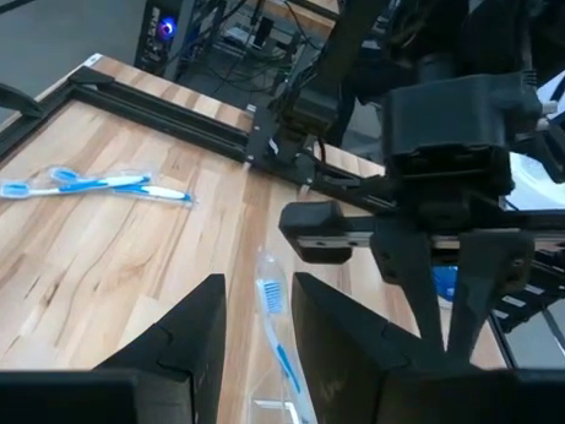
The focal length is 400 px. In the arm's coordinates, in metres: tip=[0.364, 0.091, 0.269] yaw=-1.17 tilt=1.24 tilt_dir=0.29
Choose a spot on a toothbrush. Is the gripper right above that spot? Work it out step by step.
Toothbrush: pixel (12, 190)
Spot straight below the gripper: below the picture
Offset right in the picture ≈ -0.198 m
Offset up in the picture ≈ 0.310 m
Picture right, in the arm's axes = (cos(yaw), sin(yaw)) = (cos(-1.17), sin(-1.17)) = (0.390, -0.921)
Picture up, in the arm's axes = (-sin(yaw), cos(yaw)) = (0.921, 0.390)
Move = offset right × picture right + offset up × picture up = -0.198 × (0.390, -0.921) + 0.310 × (0.921, 0.390) = (0.208, 0.303) m
Target = tip + move = (0.364, 0.091) + (0.208, 0.303) = (0.572, 0.394) m
Length of the move = √(0.208² + 0.303²) = 0.368 m
Lined up (within 0.02 m)? 0.368 ≥ 0.02, so no
